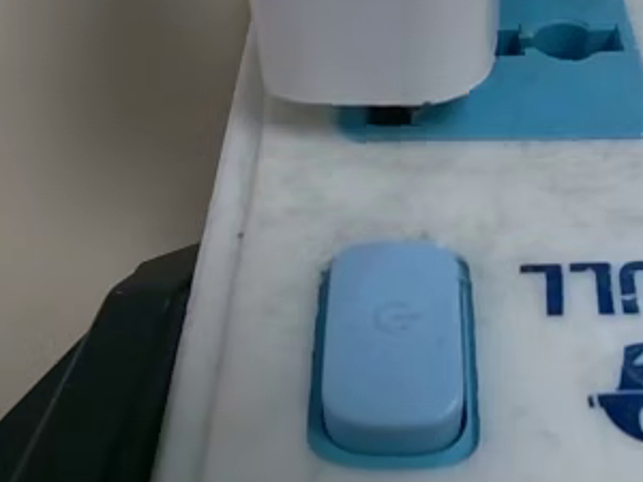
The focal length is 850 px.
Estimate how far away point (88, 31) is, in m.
0.15
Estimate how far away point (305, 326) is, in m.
0.07
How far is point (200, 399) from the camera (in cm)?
6.5
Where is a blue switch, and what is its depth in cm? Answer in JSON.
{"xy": [393, 405], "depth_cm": 6.1}
